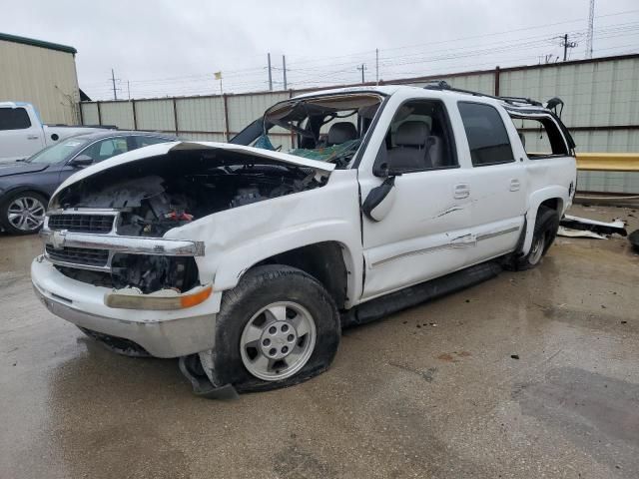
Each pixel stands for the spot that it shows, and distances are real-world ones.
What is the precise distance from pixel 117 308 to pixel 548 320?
3377mm

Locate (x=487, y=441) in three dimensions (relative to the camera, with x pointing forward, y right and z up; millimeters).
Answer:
(2615, 854, -1027)

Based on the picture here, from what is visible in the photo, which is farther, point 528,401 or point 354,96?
point 354,96

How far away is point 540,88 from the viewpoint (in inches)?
396

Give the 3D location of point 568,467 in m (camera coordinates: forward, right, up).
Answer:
(2.41, 1.17, -1.07)

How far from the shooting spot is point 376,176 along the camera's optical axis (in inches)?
136

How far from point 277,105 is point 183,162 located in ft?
6.02

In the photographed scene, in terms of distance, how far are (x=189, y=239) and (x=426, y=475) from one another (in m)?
1.61

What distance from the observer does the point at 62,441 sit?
8.78 ft

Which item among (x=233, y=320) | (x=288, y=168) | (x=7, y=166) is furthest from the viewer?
(x=7, y=166)

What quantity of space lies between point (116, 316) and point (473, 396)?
2.08 metres

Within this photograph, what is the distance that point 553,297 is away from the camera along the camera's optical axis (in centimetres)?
485

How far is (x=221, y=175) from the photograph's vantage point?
11.5ft

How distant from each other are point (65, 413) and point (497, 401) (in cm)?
249

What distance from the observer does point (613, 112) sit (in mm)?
9570

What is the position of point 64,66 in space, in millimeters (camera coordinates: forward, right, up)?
(20453, -10132, 6880)

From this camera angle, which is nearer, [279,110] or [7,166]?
[279,110]

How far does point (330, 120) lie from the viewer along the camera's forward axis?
4984 millimetres

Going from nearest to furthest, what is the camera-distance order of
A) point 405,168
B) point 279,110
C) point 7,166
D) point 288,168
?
1. point 288,168
2. point 405,168
3. point 279,110
4. point 7,166

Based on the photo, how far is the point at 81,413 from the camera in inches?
116

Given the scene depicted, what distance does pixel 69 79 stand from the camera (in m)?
20.7

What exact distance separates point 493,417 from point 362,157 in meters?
1.78

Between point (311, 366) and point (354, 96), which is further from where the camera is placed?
point (354, 96)
